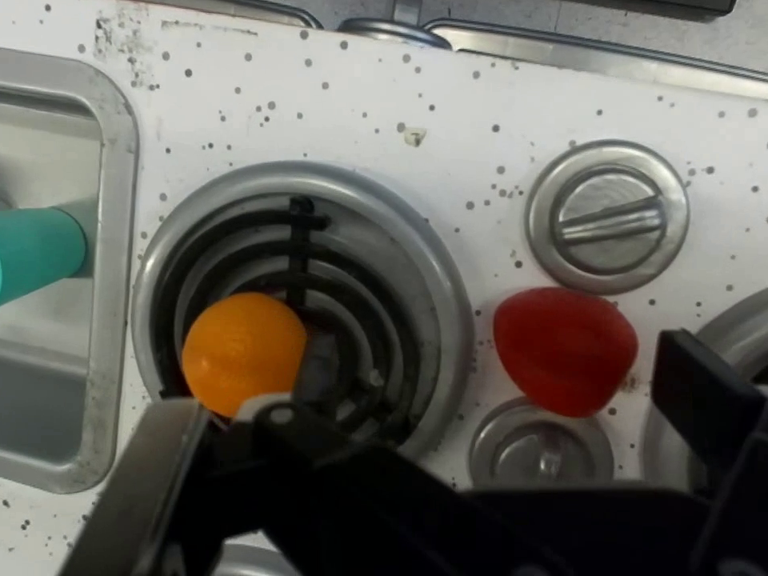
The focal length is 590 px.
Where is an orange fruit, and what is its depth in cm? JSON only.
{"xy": [244, 345], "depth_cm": 20.0}
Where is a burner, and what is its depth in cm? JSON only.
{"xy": [294, 230], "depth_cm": 22.8}
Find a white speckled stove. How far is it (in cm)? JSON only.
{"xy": [251, 93], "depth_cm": 22.8}
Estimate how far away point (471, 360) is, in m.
0.231
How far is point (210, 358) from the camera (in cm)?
19.8
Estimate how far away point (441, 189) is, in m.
0.223
